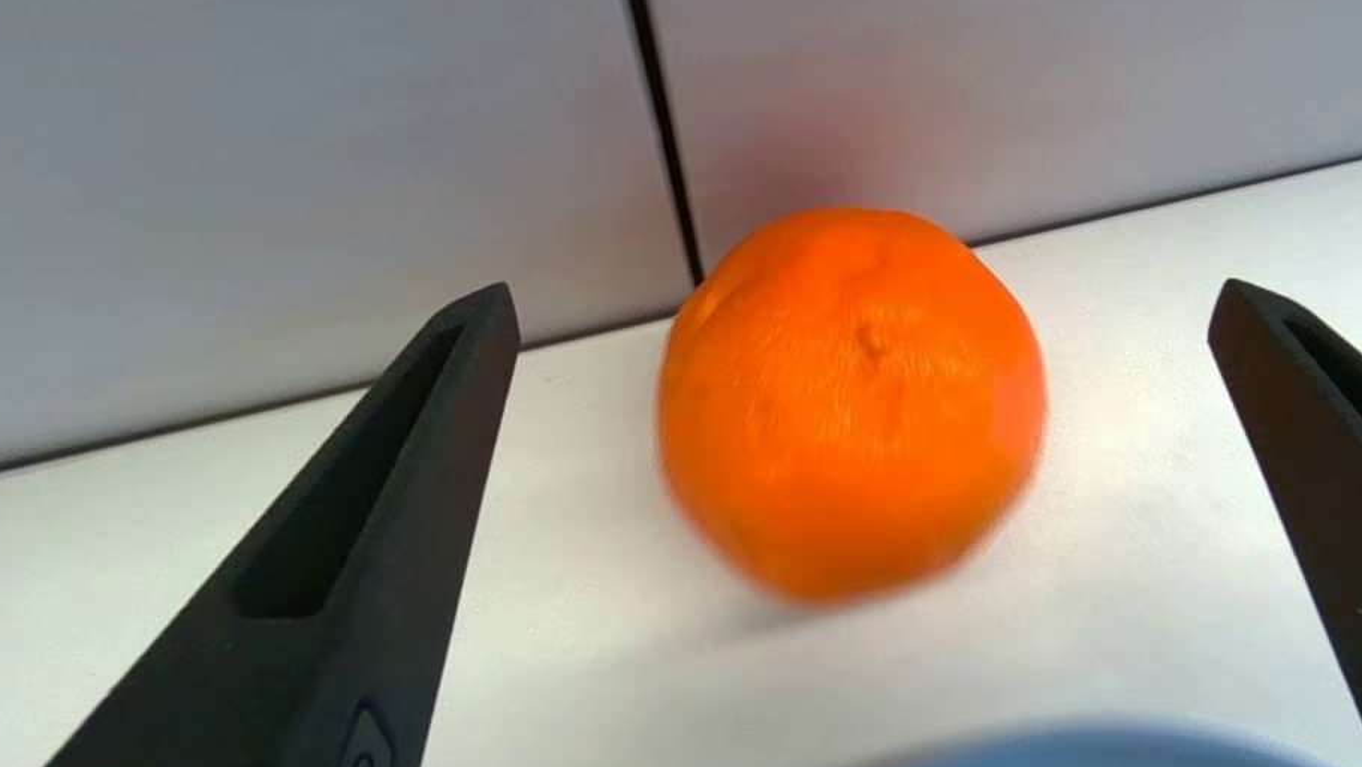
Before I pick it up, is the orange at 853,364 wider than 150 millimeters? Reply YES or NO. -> NO
